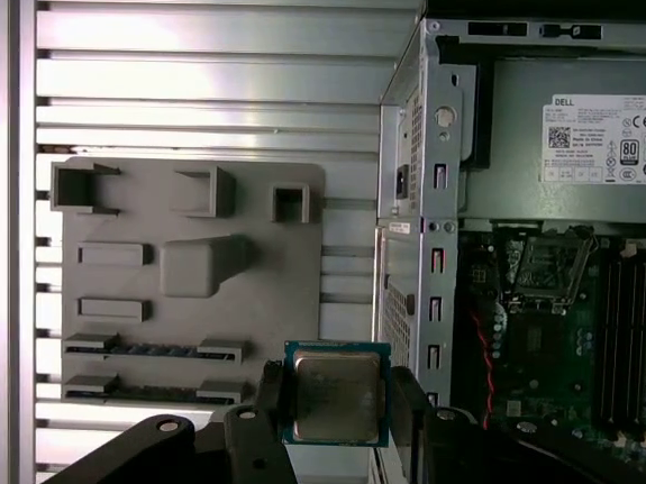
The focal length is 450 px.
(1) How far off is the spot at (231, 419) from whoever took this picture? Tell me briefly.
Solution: The camera sees the spot at (231, 419) at a depth of 111 millimetres.
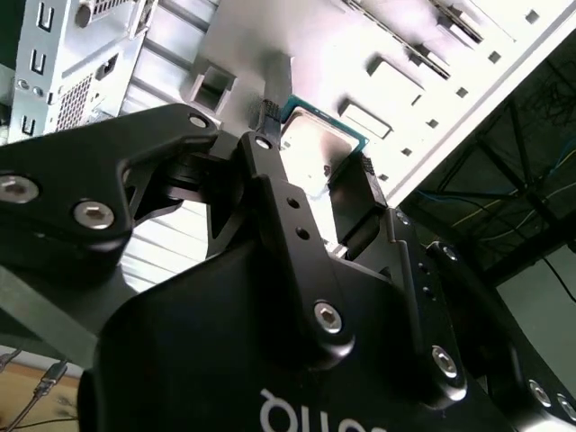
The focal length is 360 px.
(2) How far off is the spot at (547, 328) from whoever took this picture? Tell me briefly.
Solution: The camera sees the spot at (547, 328) at a depth of 1241 millimetres.
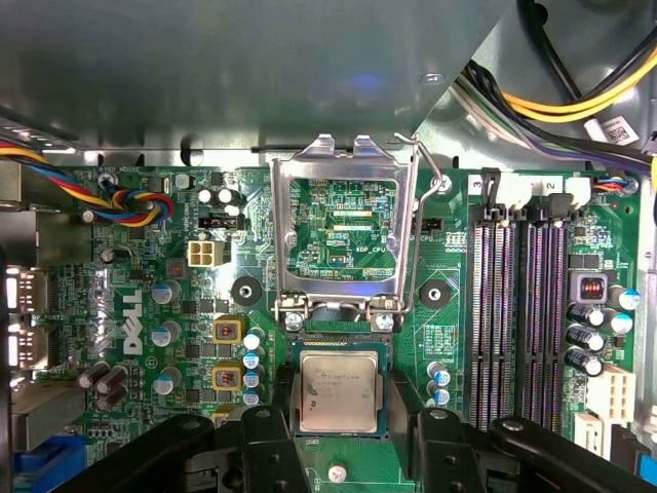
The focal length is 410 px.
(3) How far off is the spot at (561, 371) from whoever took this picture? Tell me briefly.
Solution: The camera sees the spot at (561, 371) at a depth of 155 millimetres.
